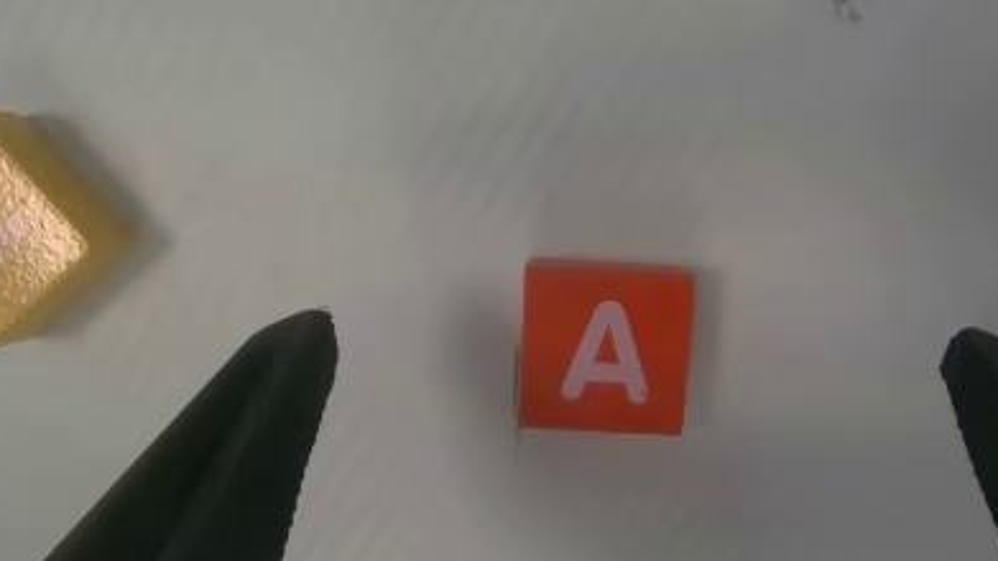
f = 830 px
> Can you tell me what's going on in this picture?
A red block with a white letter A sits on a pale surface between two dark gripper fingers, with part of a gold-coloured object at the left edge.
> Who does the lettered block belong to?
The photo can't tell me that.
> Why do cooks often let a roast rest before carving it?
Resting helps the meat hold on to its juices when it's cut.
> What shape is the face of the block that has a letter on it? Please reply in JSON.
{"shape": "square"}
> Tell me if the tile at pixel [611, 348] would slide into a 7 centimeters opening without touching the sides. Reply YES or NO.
YES
